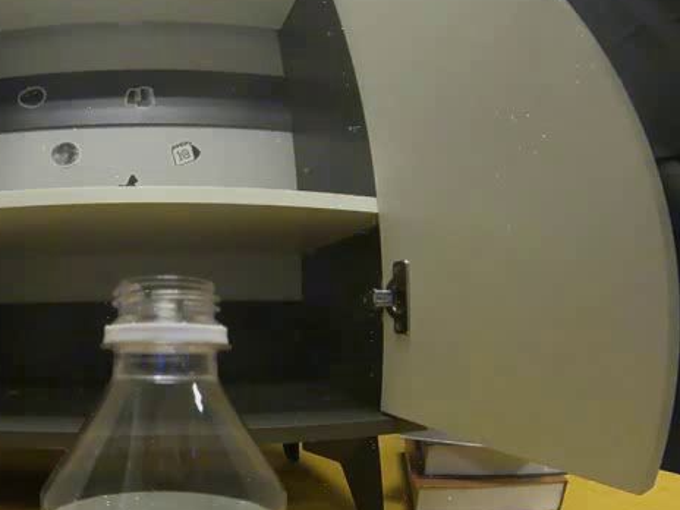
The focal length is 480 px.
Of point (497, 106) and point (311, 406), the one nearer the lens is point (497, 106).
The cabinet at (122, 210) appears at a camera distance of 0.355 meters.
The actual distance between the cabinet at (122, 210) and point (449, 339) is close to 0.275 meters.
